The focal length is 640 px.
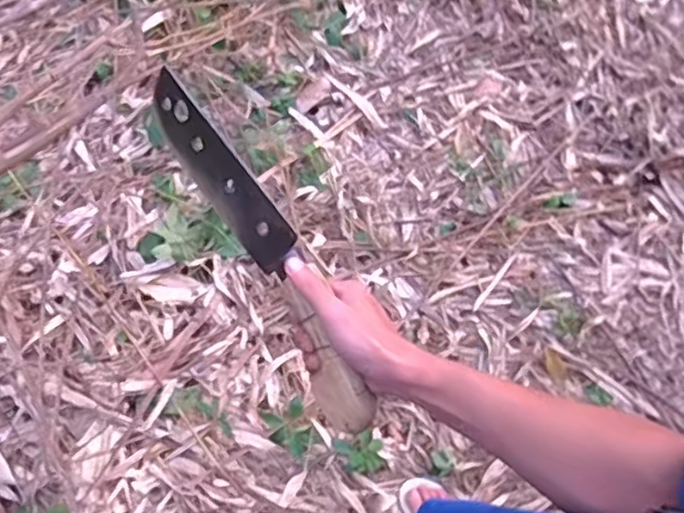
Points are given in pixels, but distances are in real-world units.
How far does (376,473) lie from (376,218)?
0.652 meters

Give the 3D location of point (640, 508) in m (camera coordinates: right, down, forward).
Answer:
(0.196, 0.166, 0.423)

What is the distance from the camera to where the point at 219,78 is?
1.905 m

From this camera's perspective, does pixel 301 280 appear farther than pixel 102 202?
No

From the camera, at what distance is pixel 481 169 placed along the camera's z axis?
5.851ft

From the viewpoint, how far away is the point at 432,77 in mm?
1937

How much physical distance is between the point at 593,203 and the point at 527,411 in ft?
4.653

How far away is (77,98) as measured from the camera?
1.910 metres

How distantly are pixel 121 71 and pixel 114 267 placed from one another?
0.667 meters

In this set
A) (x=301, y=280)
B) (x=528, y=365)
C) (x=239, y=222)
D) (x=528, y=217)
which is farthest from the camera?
(x=528, y=217)

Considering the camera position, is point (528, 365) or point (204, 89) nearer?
point (528, 365)

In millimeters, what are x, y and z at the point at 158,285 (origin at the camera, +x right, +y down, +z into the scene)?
(-467, 74, 1643)

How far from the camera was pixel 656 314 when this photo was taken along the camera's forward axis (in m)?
1.629

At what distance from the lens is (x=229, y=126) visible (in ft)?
6.051

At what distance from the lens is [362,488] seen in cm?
141.7

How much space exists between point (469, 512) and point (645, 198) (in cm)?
143.6

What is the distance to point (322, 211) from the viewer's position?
1.746 metres

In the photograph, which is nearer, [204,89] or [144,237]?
[144,237]

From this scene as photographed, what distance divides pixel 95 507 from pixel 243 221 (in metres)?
1.074

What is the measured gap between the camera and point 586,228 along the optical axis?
172.9cm

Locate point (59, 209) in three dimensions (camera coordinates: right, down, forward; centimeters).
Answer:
(-75.7, -12.6, 172.1)

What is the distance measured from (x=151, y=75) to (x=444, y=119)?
883mm

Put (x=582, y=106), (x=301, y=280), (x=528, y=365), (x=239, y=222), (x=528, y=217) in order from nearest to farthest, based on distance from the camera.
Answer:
(x=301, y=280)
(x=239, y=222)
(x=528, y=365)
(x=528, y=217)
(x=582, y=106)
